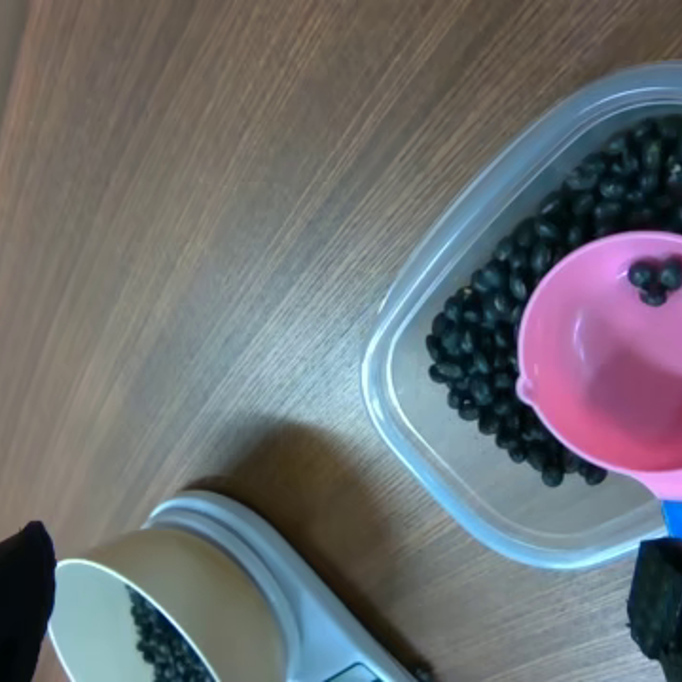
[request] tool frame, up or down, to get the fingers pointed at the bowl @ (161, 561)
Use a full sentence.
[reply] In the gripper's own frame, the vertical direction toward the bowl @ (161, 561) is down.
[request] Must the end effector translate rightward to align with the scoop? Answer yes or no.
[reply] yes
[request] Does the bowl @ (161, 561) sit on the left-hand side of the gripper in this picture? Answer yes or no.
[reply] yes
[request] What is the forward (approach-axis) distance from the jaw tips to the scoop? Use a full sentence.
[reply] Looking down the gripper's axis, the fingertips are behind the scoop by 11.1 cm.
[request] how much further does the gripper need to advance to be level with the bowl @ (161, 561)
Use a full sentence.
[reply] Measured along the approach axis, the fingertips are short of the bowl @ (161, 561) by 18.4 cm.
